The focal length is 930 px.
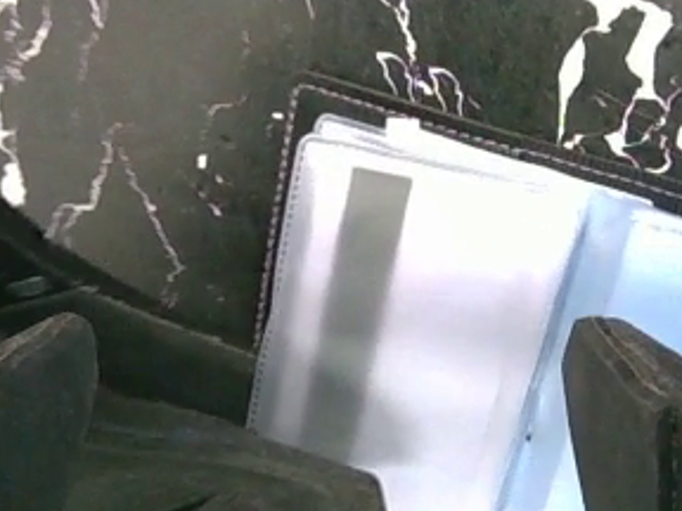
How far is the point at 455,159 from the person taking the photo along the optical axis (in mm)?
200

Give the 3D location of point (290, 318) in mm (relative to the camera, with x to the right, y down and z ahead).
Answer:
(-12, 15, 231)

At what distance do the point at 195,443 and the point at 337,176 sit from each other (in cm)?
7.2

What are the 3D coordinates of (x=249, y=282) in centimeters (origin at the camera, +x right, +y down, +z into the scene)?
(-2.3, 0.7, 24.5)

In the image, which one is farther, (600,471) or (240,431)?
(240,431)

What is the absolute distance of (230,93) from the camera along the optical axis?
23.3 centimetres

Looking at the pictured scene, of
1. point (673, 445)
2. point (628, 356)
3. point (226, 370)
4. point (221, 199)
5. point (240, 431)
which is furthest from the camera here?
point (221, 199)

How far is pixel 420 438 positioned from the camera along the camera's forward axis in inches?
8.71

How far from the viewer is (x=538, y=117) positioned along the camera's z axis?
0.647 ft

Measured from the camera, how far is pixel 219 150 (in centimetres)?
23.9

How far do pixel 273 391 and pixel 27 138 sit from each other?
0.105 meters

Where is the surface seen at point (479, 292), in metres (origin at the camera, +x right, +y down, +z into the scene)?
(0.031, 0.008, 0.204)

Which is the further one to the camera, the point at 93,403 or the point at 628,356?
the point at 93,403

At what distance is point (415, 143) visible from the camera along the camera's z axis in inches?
8.05

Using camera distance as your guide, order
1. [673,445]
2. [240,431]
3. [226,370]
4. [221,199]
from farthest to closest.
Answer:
1. [221,199]
2. [226,370]
3. [240,431]
4. [673,445]

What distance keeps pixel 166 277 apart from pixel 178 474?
0.095 m

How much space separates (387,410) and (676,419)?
12.8 centimetres

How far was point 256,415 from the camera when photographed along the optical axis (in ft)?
0.793

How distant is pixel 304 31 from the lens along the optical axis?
21.9 centimetres

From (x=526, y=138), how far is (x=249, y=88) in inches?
2.82

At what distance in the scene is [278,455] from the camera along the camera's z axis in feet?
0.598

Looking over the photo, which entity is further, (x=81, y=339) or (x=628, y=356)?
(x=81, y=339)
